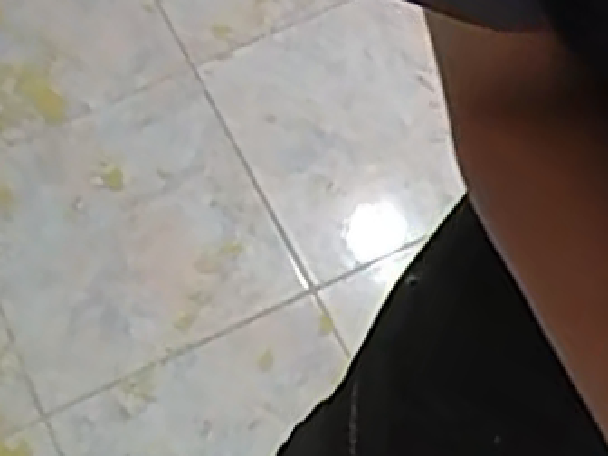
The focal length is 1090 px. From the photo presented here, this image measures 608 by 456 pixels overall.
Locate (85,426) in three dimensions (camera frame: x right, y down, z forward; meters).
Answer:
(-0.281, 0.256, 1.394)

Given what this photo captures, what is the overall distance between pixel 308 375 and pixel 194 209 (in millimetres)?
282

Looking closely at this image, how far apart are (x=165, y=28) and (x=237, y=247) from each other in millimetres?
369

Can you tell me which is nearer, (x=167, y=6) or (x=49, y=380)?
(x=49, y=380)

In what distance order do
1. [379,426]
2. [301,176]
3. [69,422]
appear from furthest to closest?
[301,176]
[69,422]
[379,426]

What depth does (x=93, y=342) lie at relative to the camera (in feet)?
4.713

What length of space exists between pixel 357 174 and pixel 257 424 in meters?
0.376

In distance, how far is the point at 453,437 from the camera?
0.803 m

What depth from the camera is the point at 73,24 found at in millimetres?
1619

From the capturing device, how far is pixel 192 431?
1.401 m

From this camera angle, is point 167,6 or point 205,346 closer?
point 205,346

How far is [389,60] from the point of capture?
158.2 centimetres

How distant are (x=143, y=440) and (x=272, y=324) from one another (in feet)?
0.747

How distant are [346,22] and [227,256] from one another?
39.9cm

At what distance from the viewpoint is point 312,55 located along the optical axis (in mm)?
1599

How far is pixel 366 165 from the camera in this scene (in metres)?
1.536

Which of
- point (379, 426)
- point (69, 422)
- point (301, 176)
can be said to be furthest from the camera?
point (301, 176)

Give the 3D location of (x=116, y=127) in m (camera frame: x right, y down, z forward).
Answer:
(-0.268, -0.144, 1.550)

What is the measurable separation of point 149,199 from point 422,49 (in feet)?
1.478

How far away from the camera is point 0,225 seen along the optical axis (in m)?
1.503

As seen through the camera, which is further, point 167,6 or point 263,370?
point 167,6

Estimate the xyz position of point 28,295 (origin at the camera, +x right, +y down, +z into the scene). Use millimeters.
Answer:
(-374, 92, 1461)

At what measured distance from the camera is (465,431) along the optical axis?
2.651ft
